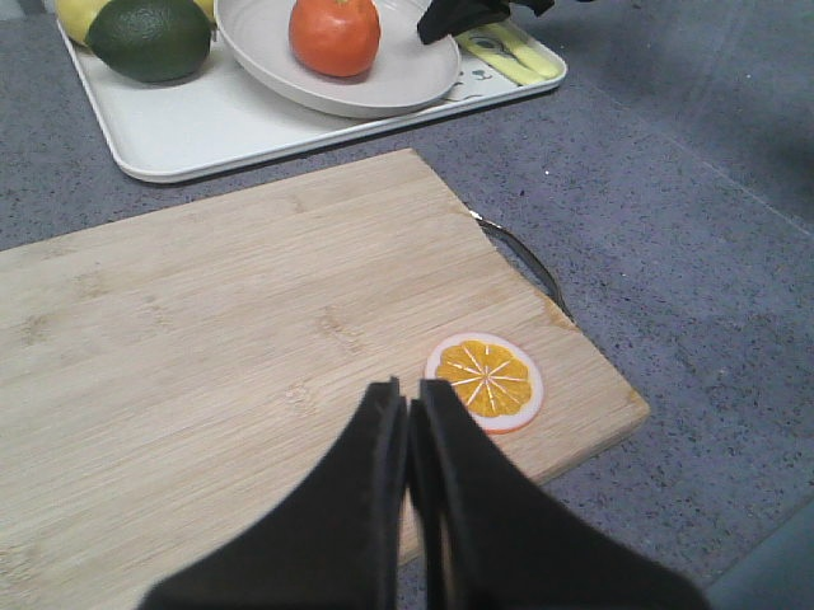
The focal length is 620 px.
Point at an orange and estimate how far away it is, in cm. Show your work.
Pixel: (496, 380)
Endpoints: (447, 338), (533, 417)
Apparent size = √((533 - 447)² + (417 - 338)²) = 117 px
True size ≈ 5.9 cm
Distance from the camera = focal length · true size / apparent size = 620 · 5.9 / 117 = 31.3 cm
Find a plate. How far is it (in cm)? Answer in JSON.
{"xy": [411, 75], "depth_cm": 53.4}
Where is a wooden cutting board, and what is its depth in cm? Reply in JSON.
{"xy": [193, 348], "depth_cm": 31.0}
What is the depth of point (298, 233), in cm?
37.3
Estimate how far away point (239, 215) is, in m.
0.379
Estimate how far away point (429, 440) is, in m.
0.100
